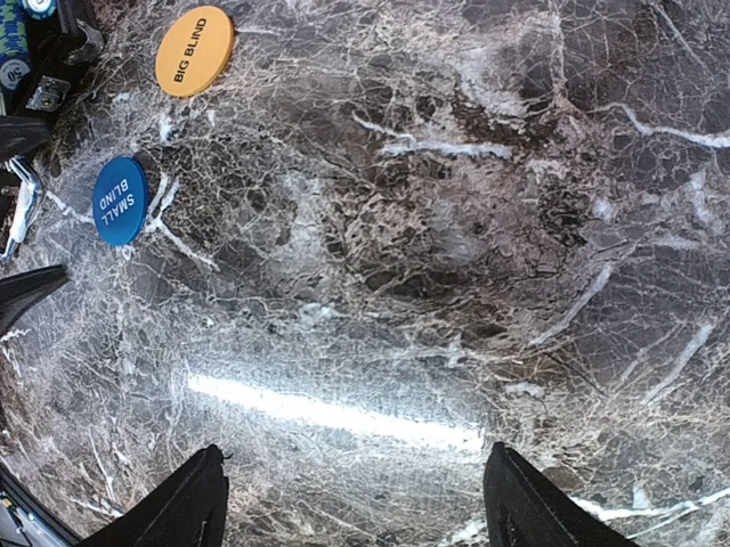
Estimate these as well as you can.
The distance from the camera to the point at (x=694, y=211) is 4.2 inches.
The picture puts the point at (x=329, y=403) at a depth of 6.4 inches.
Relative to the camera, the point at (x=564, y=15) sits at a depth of 4.4 inches.
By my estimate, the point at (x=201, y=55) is 6.2 inches from the camera.
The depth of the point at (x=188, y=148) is 6.6 inches.
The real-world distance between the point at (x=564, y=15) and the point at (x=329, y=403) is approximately 7.3 inches.
